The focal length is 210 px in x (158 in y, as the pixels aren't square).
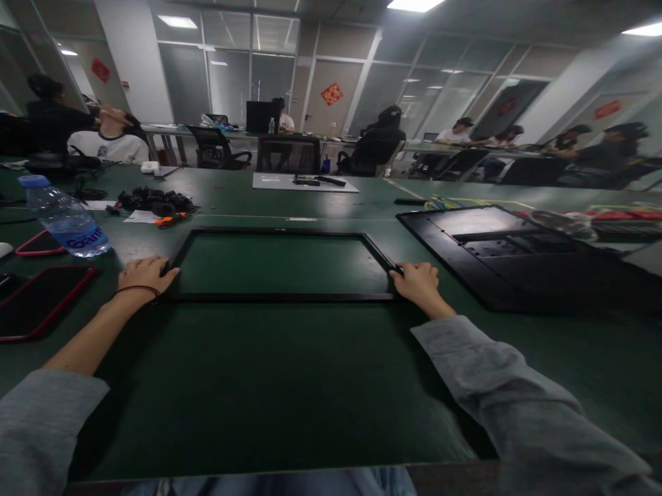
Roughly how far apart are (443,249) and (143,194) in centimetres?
88.9

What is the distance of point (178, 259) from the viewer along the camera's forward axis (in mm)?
371

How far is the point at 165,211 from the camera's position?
0.493 m

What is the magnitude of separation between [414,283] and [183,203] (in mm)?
662

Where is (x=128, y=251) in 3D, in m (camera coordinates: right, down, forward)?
(-0.449, 0.009, 0.374)

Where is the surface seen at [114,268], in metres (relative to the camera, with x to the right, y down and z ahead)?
(-0.438, 0.056, 0.335)

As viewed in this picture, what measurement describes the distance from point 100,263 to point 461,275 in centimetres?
75.9

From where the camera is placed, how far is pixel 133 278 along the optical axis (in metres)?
0.273

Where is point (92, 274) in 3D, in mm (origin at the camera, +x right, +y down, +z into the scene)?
(-427, 65, 284)

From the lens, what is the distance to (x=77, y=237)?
285 mm

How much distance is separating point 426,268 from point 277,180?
31.86 inches

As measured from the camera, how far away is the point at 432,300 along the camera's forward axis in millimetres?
389

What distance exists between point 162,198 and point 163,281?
452 mm

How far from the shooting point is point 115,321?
20.3 cm

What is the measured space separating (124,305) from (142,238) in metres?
0.306

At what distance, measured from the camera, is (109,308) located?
207mm

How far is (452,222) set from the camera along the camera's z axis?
0.788 metres

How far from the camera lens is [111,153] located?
1.145 m
